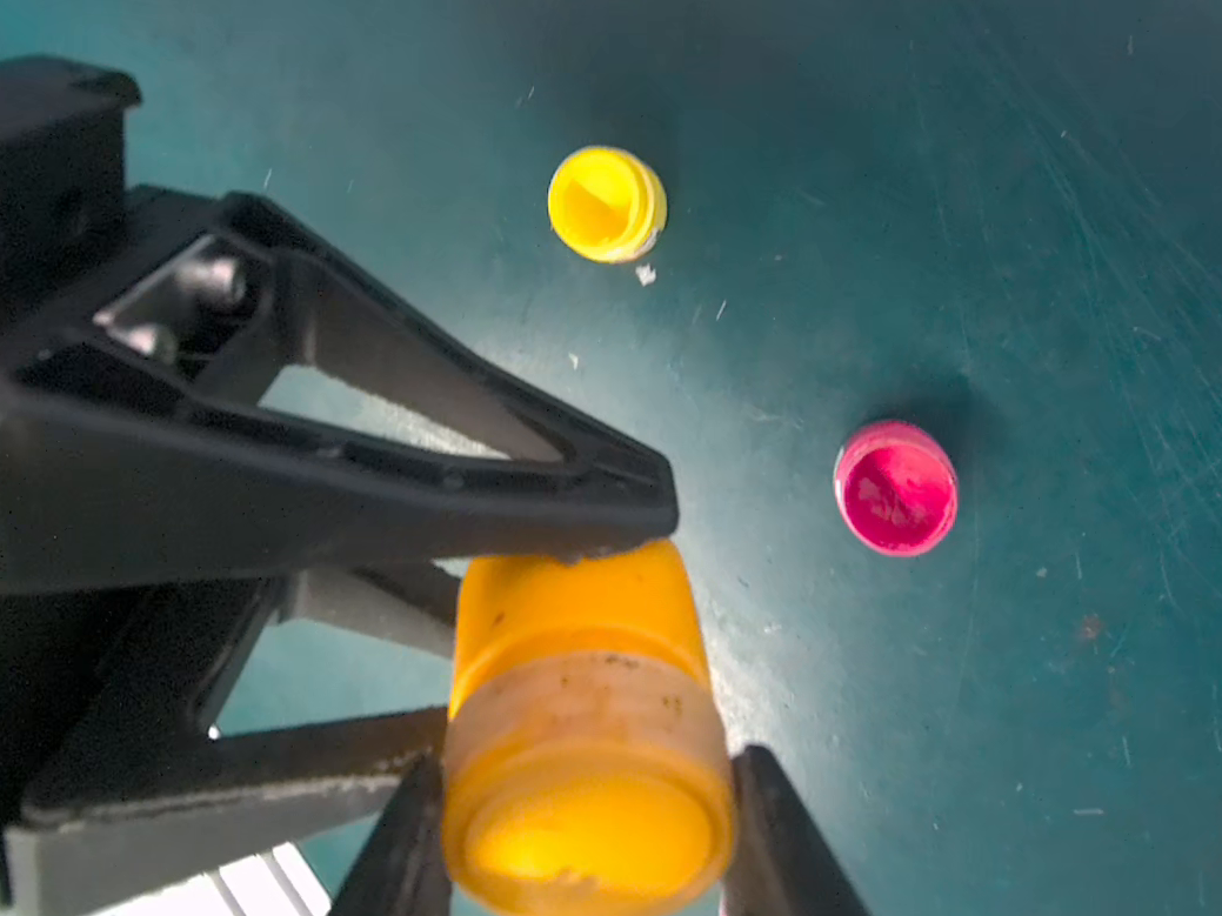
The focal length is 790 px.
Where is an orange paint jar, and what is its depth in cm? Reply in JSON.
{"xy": [593, 858], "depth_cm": 8.8}
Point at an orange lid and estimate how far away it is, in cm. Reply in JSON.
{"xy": [568, 607], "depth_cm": 10.5}
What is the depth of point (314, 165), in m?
0.32
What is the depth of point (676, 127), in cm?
26.8
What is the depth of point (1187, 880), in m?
0.23
